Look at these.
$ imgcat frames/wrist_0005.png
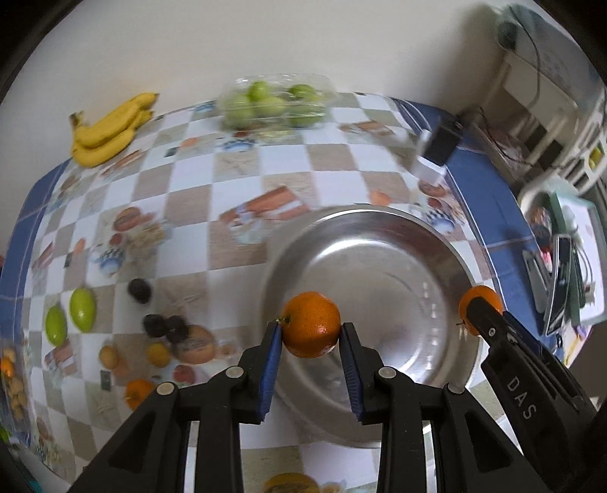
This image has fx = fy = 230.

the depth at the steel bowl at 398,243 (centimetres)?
approx. 25.1 cm
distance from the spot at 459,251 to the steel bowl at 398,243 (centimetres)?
approx. 9.9 cm
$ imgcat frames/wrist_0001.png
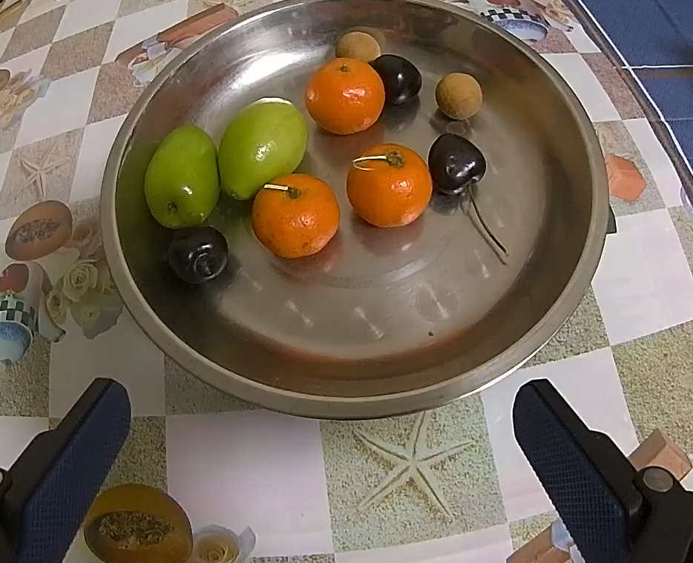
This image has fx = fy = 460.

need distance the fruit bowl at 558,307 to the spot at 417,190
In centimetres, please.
approx. 7.5 cm
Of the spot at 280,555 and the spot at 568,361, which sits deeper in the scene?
the spot at 568,361
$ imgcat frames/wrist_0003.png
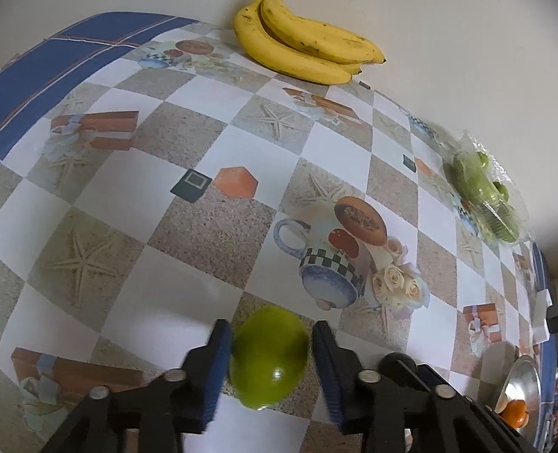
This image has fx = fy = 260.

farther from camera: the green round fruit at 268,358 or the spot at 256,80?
the spot at 256,80
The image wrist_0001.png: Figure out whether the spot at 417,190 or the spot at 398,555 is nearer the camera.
the spot at 398,555
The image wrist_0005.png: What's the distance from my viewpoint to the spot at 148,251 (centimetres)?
approx. 23.4 cm
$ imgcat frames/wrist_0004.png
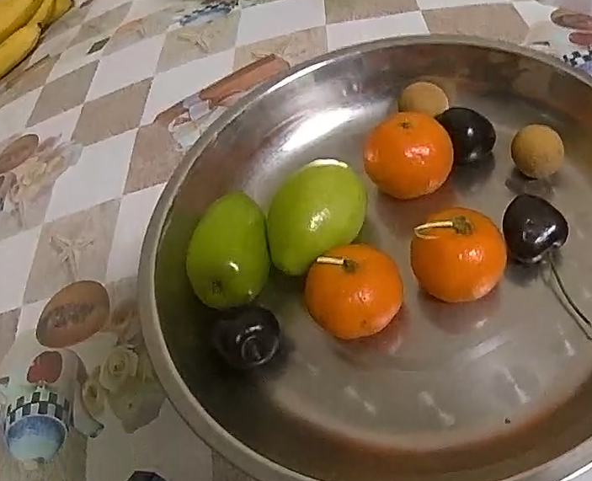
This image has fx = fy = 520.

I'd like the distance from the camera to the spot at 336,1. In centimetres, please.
approx. 37.1 cm
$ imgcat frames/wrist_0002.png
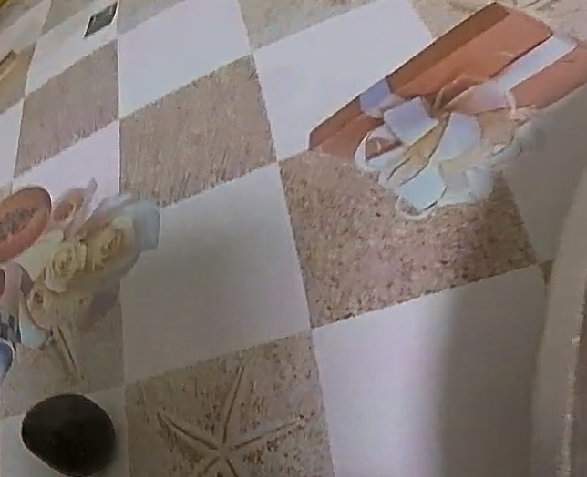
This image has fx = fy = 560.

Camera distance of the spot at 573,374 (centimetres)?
approx. 9.6 cm
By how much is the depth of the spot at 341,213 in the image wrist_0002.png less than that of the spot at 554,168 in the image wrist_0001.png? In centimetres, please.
3.2 cm
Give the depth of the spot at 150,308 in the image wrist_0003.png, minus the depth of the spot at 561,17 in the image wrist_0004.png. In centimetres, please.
-17.4 cm
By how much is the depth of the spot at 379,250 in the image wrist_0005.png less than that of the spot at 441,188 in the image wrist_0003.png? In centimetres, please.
3.9 cm
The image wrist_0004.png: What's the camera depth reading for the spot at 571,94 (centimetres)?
approx. 22.2 cm
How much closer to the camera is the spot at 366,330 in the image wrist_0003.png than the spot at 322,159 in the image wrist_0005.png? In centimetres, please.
13.7 cm
